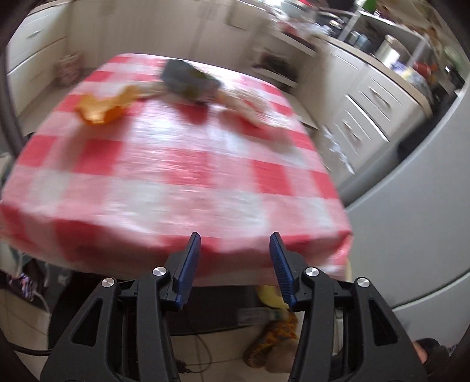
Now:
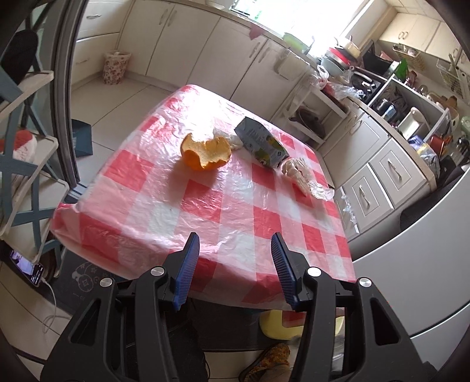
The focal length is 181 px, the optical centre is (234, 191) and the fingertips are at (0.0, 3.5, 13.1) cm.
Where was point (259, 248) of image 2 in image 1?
[169, 200]
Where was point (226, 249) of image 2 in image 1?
[119, 207]
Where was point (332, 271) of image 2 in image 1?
[309, 220]
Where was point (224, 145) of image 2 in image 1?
[131, 92]
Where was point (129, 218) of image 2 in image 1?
[28, 194]
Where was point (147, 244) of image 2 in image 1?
[37, 216]
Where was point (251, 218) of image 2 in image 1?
[160, 162]
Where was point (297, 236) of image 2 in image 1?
[242, 177]
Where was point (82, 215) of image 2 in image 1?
[2, 205]
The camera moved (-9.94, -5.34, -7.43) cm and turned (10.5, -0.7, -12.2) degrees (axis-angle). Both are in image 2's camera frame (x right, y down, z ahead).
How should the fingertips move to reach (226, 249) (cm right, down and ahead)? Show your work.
In image 1: (119, 207)
Lens distortion: too large to triangulate
Depth by eye: about 21.1 cm
Right of the camera: about -0.9 cm
Down from the camera: about 7.0 cm
From the fingertips = (right, down, depth) - fingertips = (-0.9, 7.0, 21.1) - (0.0, 3.5, 13.1) = (-0.9, 3.5, 8.0) cm
Between the fingers? no
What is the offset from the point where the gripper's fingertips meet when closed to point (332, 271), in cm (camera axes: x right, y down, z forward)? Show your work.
In image 1: (309, 220)
Lens distortion: too large to triangulate
Depth by eye: about 27.4 cm
Right of the camera: about 18.2 cm
Down from the camera: about 14.8 cm
From the fingertips = (right, down, depth) - fingertips = (18.2, 14.8, 27.4) - (0.0, 3.5, 13.1) = (18.2, 11.3, 14.3) cm
Between the fingers? no
